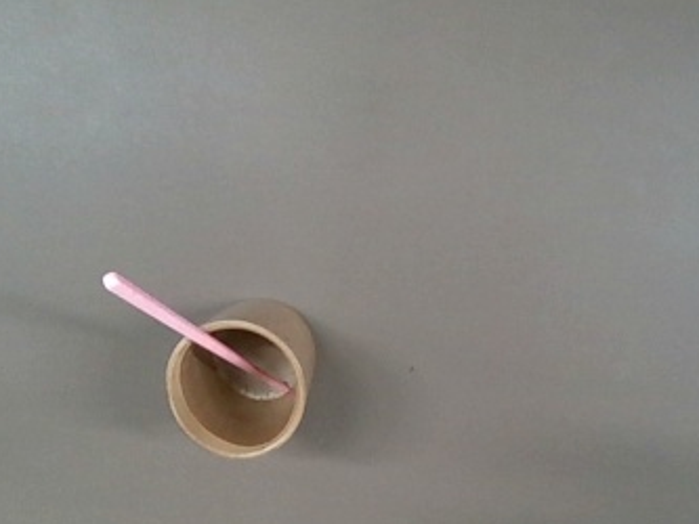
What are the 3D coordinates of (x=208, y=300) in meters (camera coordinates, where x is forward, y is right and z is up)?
(0.589, -0.102, -0.029)

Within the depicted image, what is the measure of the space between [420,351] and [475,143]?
0.152m

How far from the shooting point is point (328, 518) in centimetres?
59.9

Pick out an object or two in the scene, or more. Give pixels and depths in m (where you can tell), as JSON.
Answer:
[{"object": "pink chopstick", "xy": [156, 309], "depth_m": 0.420}, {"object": "holder", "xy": [236, 382]}]

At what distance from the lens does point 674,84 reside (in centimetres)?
57.0

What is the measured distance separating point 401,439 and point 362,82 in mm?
258

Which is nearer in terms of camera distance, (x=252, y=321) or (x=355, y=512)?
(x=252, y=321)

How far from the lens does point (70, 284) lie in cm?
58.9

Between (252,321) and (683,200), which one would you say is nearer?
(252,321)

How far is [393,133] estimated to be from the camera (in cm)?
57.7

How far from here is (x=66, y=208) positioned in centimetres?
58.5

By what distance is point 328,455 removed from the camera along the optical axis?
0.596 m

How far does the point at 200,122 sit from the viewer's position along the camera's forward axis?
0.578 metres

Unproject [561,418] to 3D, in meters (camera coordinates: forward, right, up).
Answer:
(0.590, 0.156, -0.115)

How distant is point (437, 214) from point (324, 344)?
124mm

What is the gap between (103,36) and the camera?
576 mm

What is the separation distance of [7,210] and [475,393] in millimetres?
363
